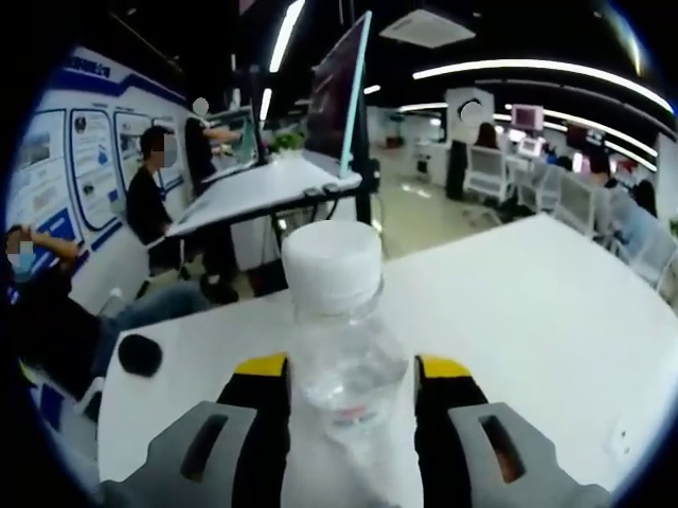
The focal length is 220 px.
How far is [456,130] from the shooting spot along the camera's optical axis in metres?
2.438

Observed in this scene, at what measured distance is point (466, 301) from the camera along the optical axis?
279 mm

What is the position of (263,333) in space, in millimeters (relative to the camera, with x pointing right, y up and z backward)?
(-108, -95, -257)

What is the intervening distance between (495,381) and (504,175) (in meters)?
2.295

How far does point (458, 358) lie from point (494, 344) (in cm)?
5.3

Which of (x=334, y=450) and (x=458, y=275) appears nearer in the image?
(x=334, y=450)

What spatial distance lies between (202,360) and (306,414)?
0.492 feet

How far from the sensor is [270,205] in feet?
0.825

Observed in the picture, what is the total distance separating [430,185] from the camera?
3.689 metres

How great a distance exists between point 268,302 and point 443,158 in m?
3.954

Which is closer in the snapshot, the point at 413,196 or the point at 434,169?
the point at 413,196

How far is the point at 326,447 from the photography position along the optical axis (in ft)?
0.461

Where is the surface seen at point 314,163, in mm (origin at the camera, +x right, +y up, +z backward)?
(-66, 180, -398)

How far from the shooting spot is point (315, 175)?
0.307 m

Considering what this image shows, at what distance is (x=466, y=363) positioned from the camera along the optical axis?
0.199 meters

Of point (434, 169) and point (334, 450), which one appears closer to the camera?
point (334, 450)

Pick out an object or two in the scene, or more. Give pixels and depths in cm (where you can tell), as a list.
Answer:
- clear plastic bottle (337, 328)
- glossy white tabletop (530, 307): 24.6 cm

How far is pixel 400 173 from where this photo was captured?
4.238 metres
